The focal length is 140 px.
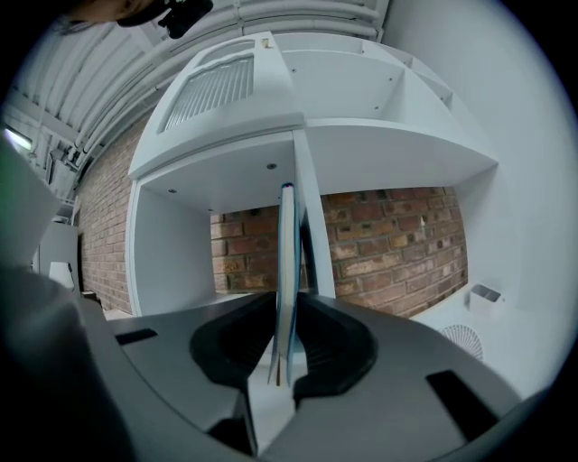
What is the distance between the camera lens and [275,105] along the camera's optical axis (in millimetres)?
129

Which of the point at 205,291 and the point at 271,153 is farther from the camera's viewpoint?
the point at 205,291

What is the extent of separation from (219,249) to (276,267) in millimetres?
208

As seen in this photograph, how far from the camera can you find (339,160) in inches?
8.52

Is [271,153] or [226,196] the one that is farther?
[226,196]

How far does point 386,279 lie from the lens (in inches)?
15.36

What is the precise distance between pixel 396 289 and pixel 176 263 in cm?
63.8

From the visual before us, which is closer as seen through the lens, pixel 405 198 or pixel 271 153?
pixel 271 153

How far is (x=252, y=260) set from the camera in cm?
43.0

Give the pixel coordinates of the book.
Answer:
(287, 253)

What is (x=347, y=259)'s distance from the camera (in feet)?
1.344

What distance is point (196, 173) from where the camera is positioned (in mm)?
171

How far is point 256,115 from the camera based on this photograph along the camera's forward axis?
12.9 cm

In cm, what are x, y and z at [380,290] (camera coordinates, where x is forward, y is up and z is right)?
(38.6, -20.9, 31.2)

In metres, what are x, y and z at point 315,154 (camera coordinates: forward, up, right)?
(0.198, 0.116, 0.044)

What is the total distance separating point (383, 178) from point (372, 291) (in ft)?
1.150

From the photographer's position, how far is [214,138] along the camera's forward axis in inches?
5.52

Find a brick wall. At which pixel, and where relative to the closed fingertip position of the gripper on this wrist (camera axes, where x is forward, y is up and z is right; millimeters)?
(388,235), offset (305, 29, 356)

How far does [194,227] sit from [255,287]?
0.847 feet

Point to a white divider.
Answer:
(305,217)
